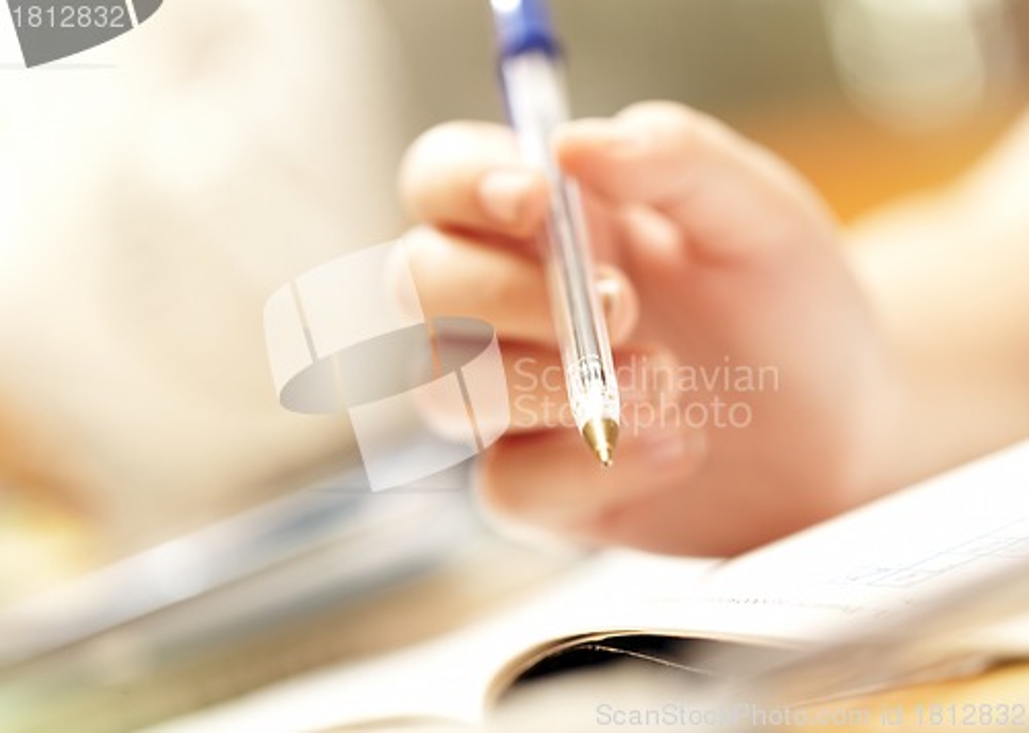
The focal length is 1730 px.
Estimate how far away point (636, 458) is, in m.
0.357
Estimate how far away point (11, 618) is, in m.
0.398
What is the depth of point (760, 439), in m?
0.370
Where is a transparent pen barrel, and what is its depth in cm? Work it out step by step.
Location: (564, 239)
Endpoints: (527, 54), (597, 416)
Size in pixels = √((597 - 527)² + (416 - 54)²) = 369 px
True size ≈ 6.5 cm
Distance from the camera = focal length · true size / size in pixels = 1730 · 6.5 / 369 = 30.5 cm
